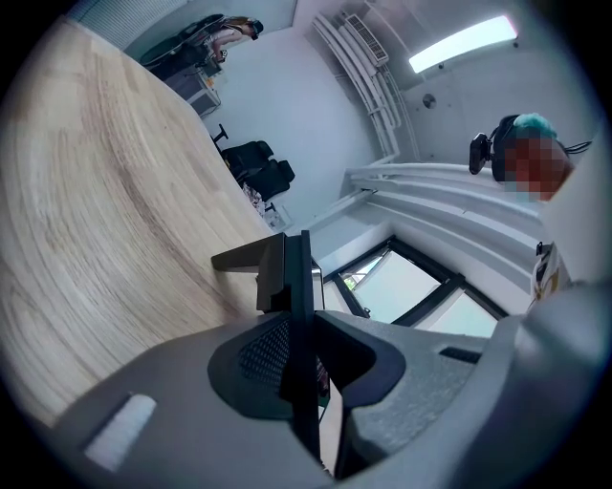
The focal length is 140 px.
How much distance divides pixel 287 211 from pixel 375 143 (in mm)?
2027

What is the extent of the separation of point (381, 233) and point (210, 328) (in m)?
1.81

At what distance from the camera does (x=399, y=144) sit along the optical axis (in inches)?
73.15

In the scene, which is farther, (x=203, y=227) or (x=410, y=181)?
(x=410, y=181)

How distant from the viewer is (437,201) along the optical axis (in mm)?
979

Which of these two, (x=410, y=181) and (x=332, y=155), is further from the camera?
(x=332, y=155)

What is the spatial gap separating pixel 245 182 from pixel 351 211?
160.7 centimetres

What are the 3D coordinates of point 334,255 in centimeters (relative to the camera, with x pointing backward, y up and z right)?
(-160.3, -15.0, 33.2)

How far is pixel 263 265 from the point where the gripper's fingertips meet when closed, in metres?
0.05

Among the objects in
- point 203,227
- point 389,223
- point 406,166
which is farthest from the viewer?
point 389,223

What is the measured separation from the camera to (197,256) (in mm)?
133

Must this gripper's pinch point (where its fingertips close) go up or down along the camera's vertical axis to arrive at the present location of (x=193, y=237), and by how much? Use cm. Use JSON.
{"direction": "up", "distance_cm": 5.9}

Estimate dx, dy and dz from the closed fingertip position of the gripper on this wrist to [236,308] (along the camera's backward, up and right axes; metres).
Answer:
(-0.038, -0.022, -0.085)

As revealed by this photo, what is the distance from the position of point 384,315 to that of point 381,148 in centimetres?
272.9

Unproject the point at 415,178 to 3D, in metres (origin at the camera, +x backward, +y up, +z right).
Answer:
(-1.273, 0.695, 1.199)

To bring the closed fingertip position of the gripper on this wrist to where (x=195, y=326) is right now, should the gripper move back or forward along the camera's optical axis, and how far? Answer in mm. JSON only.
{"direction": "back", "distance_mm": 21}

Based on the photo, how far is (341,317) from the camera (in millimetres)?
83

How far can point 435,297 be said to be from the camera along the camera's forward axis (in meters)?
0.87

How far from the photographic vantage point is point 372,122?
6.600 feet

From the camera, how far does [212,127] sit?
5.180ft

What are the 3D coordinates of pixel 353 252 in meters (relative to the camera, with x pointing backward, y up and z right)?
(-1.638, -0.122, 0.568)

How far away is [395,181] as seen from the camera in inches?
55.68

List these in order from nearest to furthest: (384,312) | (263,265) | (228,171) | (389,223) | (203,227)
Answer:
(263,265) < (203,227) < (228,171) < (384,312) < (389,223)

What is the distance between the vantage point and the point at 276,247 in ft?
0.39

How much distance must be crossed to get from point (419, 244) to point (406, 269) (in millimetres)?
311

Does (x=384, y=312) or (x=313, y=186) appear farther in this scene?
(x=313, y=186)

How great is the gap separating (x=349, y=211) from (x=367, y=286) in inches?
45.38
